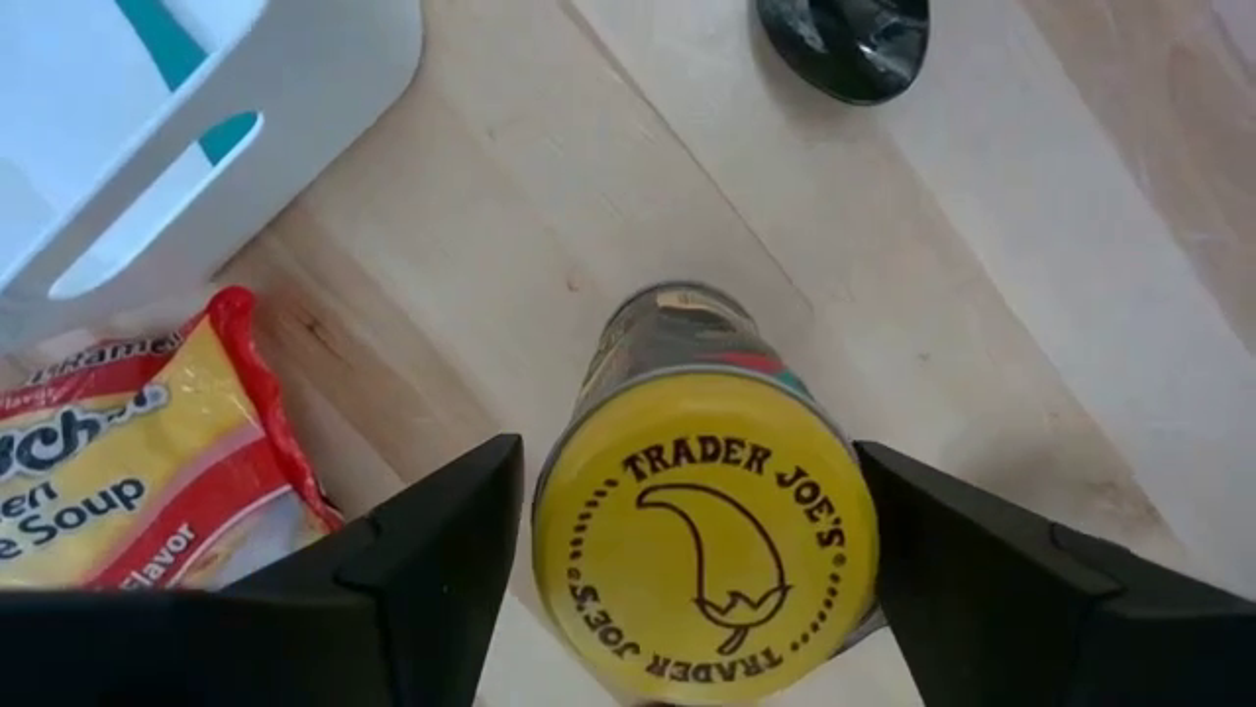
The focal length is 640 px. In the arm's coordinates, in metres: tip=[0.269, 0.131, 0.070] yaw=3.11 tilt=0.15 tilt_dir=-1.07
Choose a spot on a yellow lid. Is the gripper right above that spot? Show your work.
Yellow lid: at (705, 527)
Going straight down, the gripper lands at: (689, 462)
Error right in the picture ~ 0.002 m
Error up in the picture ~ 0.003 m
Picture right, in the arm's axes = (cos(yaw), sin(yaw)) = (cos(3.11), sin(3.11)) = (-1.000, 0.032)
Picture up, in the arm's axes = (-sin(yaw), cos(yaw)) = (-0.032, -1.000)
Move = error right * picture right + error up * picture up = 0.002 * (-1.000, 0.032) + 0.003 * (-0.032, -1.000) = (-0.002, -0.003) m
New position = tip + move = (0.269, 0.131) + (-0.002, -0.003) = (0.267, 0.128) m
Distance to move = sqrt((-0.002)**2 + (-0.003)**2) = 0.004 m
Lined up (within 0.02 m)? 0.004 < 0.02, so yes
